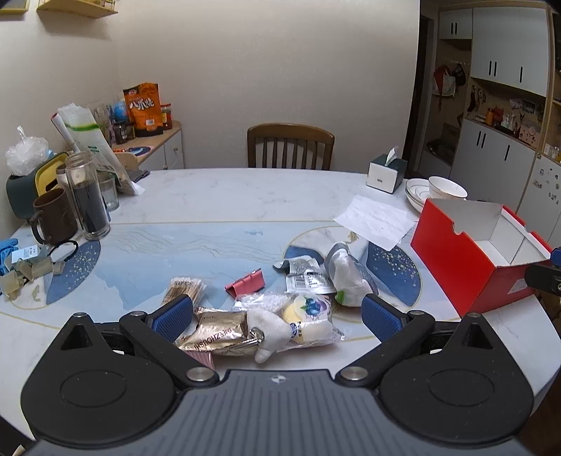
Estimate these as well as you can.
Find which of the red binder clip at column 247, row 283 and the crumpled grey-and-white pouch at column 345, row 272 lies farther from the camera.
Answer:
red binder clip
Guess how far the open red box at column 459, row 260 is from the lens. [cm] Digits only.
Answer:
34.6
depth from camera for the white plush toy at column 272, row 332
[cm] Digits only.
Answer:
25.9
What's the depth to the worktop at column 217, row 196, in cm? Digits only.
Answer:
62.3
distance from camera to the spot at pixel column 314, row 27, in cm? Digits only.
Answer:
101.5
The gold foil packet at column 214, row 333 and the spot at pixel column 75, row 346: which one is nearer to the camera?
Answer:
spot at pixel column 75, row 346
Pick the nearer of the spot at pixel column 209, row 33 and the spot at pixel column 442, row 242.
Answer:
spot at pixel column 442, row 242
